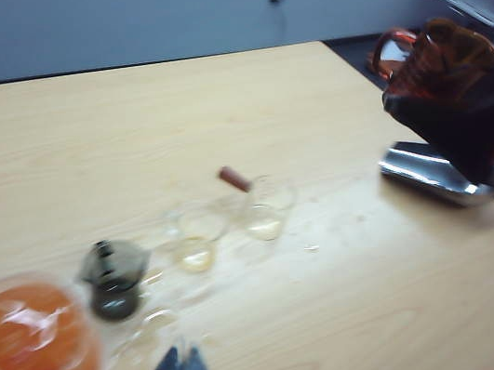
<question>Report the horizontal and vertical correction that brings the gripper in line with the cup at (438, 58).</question>
<answer>Depth aside, aligning with the cup at (438, 58) needs a move of 149 millimeters to the right and 24 millimeters up.</answer>
<question>You're trying to reach the goblet at (15, 353). Move left or right?</question>
<answer>In this image, the goblet at (15, 353) sits on the gripper's left.</answer>
<question>Would the hand remain short of the cup at (438, 58) following a 100 millimeters forward move along its axis? Yes or no?</question>
<answer>Yes.</answer>
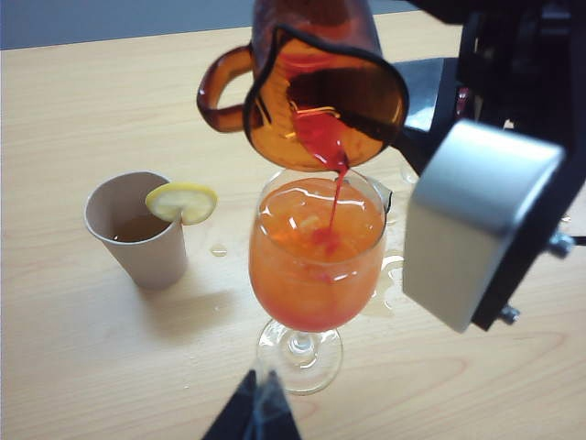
<question>You're trying to reach the lemon slice at (181, 201). Move left or right?</question>
<answer>In this image, the lemon slice at (181, 201) sits on the gripper's left.</answer>
<question>Would the hand remain short of the lemon slice at (181, 201) following a 500 millimeters forward move along its axis? Yes or no?</question>
<answer>No.</answer>
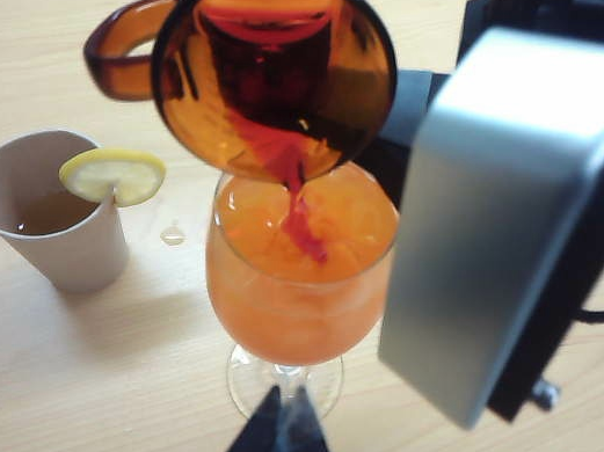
<question>You're trying to reach the lemon slice at (113, 174). Move left or right?</question>
<answer>In this image, the lemon slice at (113, 174) sits on the gripper's left.</answer>
<question>Would the hand remain short of the grenadine at (298, 213) following a 63 millimeters forward move along its axis? Yes or no?</question>
<answer>Yes.</answer>
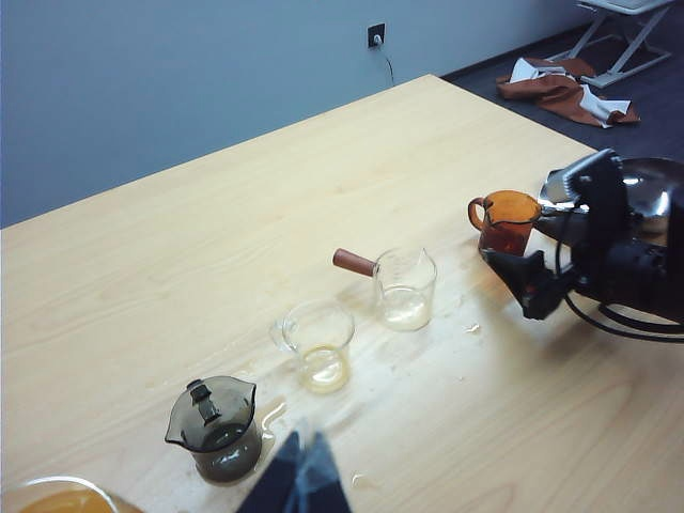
<question>You're trying to reach the grey cup at (215, 429). Move left or right?</question>
<answer>In this image, the grey cup at (215, 429) sits on the gripper's left.</answer>
<question>Would the hand remain short of the grey cup at (215, 429) following a 88 millimeters forward move along its axis? Yes or no?</question>
<answer>Yes.</answer>
